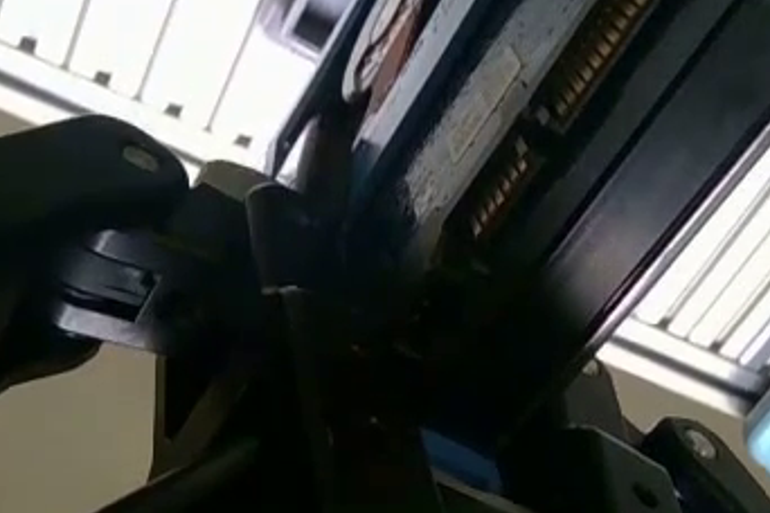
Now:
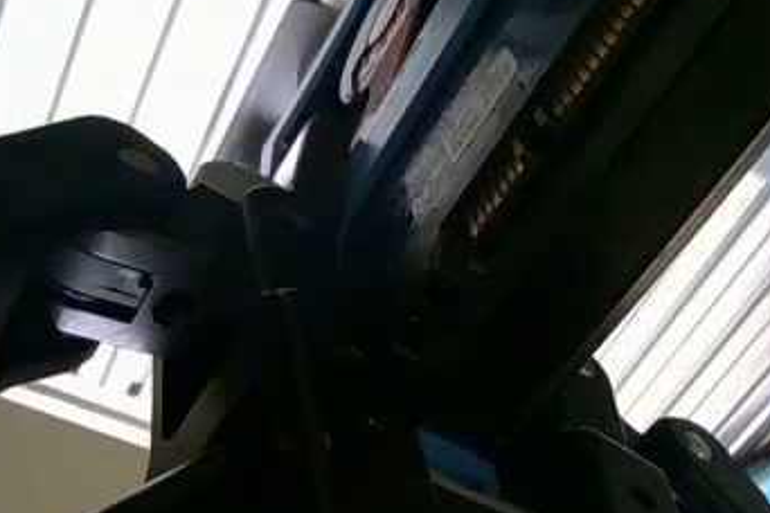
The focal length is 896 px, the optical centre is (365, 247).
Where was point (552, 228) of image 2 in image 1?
moved
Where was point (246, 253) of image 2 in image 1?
on the gripper
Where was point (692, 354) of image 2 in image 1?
out of view
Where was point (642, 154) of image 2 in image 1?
moved
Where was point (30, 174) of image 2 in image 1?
on the gripper
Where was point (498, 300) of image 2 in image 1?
moved
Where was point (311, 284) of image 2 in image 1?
on the gripper
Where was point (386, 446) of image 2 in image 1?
on the gripper
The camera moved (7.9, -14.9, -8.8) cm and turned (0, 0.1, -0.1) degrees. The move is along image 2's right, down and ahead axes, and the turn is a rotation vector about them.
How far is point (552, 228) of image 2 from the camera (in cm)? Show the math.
Match in image 1: it moved, so can't triangulate
Estimated depth ≈ 10.0 cm
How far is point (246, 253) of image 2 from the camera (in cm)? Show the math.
Match in image 1: it moves with the camera, so can't triangulate
Estimated depth ≈ 11.3 cm
